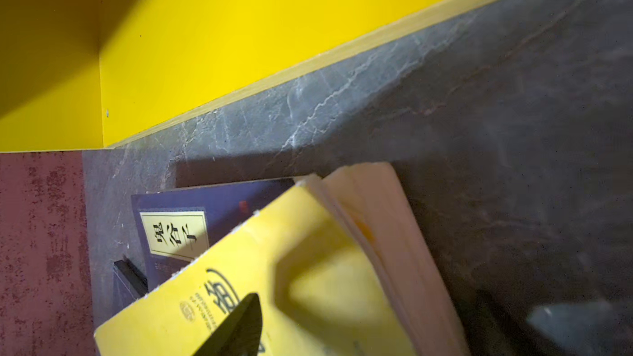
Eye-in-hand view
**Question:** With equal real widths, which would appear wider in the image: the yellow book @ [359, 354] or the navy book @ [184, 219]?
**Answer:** The yellow book.

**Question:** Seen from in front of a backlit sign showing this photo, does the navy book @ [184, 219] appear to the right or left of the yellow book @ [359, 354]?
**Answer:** Left.

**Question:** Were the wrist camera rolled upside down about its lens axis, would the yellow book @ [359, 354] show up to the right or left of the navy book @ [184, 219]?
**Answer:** Left.

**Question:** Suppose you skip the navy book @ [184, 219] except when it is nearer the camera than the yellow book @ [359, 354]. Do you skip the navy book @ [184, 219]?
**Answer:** Yes.

